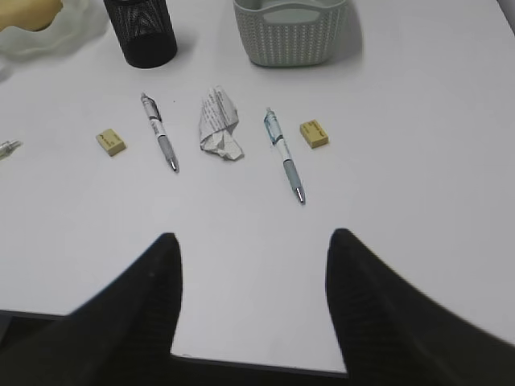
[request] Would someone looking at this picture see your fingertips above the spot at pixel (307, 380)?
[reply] yes
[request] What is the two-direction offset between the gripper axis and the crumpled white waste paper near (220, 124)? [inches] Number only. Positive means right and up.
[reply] [-1.3, -2.2]
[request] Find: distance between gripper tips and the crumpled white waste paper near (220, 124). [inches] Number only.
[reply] 13.3
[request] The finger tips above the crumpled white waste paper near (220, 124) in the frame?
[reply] no
